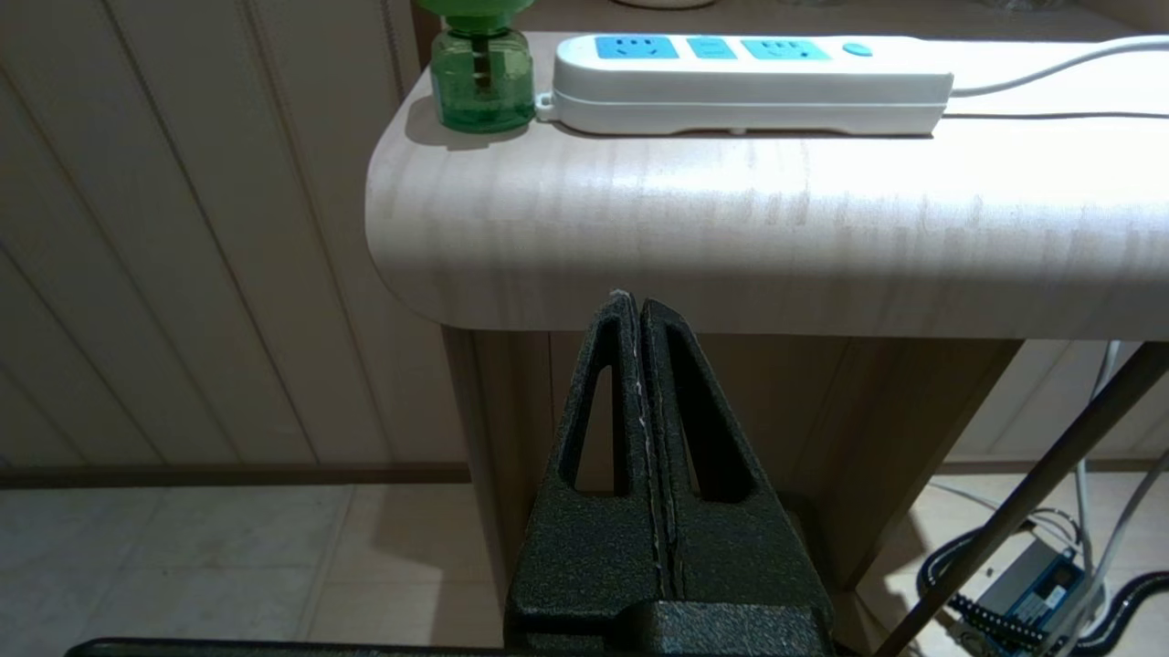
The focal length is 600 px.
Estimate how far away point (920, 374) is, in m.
0.654
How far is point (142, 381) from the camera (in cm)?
90.3
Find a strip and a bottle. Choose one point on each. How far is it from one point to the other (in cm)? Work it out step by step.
Strip: pixel (750, 81), depth ≈ 24.7 cm
Bottle: pixel (481, 81), depth ≈ 25.0 cm
Gap across the image ≈ 11.2 cm
Depth gap = 25.0 - 24.7 = 0.3 cm
Straight-line distance = sqrt(gap across the image^2 + depth gap^2) = sqrt(11.2^2 + 0.3^2) = 11.2 cm
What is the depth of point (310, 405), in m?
0.936
